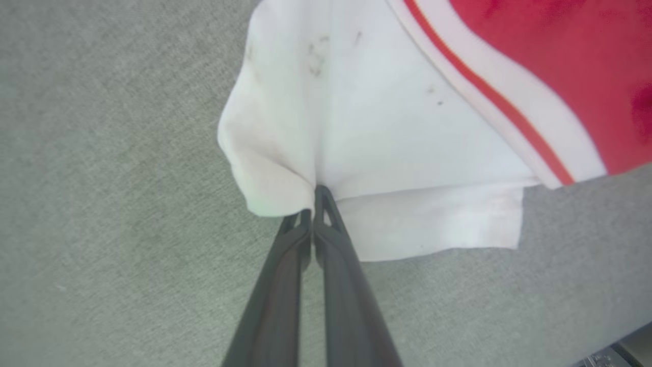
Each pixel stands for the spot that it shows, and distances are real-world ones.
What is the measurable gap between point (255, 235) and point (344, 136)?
0.196 ft

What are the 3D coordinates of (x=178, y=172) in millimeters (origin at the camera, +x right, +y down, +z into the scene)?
(-65, -1, 108)

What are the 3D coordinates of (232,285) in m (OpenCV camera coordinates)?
(-0.045, 0.053, 0.119)

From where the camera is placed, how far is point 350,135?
101 mm

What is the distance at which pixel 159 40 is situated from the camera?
9.9 centimetres

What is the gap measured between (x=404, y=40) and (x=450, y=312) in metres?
0.128

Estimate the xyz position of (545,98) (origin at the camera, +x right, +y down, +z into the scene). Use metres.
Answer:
(0.087, -0.031, 0.095)

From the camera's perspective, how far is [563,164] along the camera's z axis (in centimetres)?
10.0

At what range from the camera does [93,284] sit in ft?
0.407

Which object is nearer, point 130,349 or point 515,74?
point 515,74

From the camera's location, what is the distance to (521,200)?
0.107m

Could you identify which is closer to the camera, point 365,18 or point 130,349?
point 365,18

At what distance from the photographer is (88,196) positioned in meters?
0.114

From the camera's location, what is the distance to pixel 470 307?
122 mm

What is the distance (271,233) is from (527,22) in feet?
0.440

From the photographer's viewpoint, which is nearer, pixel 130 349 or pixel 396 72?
pixel 396 72

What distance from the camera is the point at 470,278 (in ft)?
0.383

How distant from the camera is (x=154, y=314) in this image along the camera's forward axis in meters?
0.126

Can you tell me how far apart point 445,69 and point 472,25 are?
0.018 m

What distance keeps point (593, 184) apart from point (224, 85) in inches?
6.52
